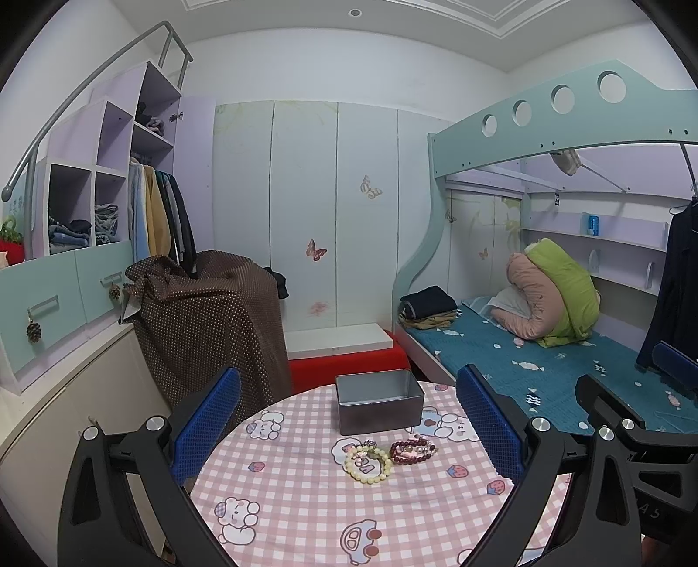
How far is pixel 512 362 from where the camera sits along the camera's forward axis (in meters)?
1.117

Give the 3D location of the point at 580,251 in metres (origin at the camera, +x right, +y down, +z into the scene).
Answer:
(1.569, -0.277, 1.329)

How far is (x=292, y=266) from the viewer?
5.350ft

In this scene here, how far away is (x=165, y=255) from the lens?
1003 millimetres

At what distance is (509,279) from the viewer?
1.572 meters

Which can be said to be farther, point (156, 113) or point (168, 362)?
point (156, 113)

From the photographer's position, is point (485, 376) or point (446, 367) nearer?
point (485, 376)

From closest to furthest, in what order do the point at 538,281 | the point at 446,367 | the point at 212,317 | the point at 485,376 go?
the point at 212,317 < the point at 485,376 < the point at 446,367 < the point at 538,281

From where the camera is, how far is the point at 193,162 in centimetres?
126.5

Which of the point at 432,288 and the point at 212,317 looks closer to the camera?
the point at 212,317

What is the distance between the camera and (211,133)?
1261mm

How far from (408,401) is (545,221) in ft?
6.658

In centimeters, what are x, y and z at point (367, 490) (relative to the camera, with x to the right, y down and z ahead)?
(2.4, 27.6, 30.1)

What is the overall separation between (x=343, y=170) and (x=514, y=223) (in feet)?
4.750

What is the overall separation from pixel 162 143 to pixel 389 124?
142.9 cm

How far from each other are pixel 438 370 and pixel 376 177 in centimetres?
120.2

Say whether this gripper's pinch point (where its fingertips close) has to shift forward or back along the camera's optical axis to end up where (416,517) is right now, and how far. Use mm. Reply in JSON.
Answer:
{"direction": "forward", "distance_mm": 117}

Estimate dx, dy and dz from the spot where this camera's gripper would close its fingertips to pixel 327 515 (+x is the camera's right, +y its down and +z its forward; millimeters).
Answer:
(-30, 253, 129)

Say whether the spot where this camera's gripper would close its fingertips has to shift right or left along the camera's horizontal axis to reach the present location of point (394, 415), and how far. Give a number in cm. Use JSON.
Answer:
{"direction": "right", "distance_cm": 7.3}

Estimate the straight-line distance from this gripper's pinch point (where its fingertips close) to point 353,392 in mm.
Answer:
404

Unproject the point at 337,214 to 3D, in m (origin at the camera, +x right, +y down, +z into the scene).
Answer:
(-0.080, -0.477, 1.614)

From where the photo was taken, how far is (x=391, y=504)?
273 millimetres

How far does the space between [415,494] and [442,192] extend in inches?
69.79

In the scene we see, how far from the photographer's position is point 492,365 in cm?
111.3

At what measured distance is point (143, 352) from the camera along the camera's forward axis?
793 millimetres

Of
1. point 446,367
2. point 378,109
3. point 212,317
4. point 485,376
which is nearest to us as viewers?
point 212,317

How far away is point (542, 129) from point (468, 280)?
1.318 meters
